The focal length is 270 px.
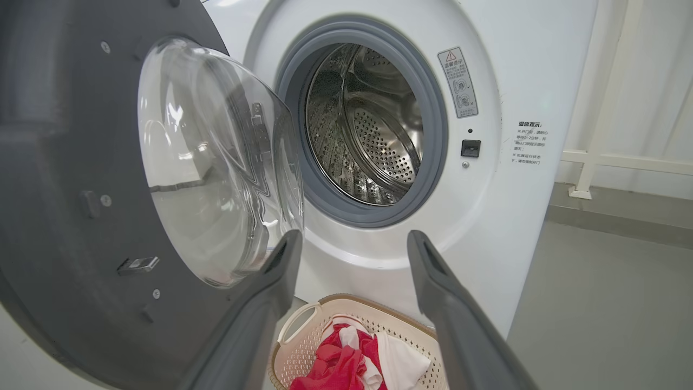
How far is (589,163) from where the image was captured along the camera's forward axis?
3.209ft

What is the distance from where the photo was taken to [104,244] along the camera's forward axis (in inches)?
6.35

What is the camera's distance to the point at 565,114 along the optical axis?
0.866 feet

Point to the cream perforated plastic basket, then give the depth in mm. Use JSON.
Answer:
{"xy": [347, 300], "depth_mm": 583}

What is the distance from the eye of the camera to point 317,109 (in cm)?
74.8

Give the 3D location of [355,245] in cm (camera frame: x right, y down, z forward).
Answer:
(2.2, 6.0, 54.7)

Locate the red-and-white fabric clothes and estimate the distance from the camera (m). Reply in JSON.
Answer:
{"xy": [336, 363], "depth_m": 0.467}

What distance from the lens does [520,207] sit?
325 mm

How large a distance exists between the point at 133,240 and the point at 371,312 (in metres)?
0.468

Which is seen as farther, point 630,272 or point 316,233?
point 630,272

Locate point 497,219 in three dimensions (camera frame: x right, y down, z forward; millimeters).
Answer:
(202, 4, 347)

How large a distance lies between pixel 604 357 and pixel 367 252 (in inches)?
22.40

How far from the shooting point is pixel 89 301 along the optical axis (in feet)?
0.499

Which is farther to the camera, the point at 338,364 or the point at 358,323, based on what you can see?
the point at 358,323

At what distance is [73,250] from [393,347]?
0.517m

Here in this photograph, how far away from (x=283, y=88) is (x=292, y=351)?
496mm

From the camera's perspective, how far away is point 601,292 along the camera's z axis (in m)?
0.701

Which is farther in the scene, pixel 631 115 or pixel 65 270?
pixel 631 115

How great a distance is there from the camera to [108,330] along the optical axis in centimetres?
16.3

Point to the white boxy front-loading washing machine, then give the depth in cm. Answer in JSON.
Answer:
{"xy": [487, 216], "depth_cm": 35.3}
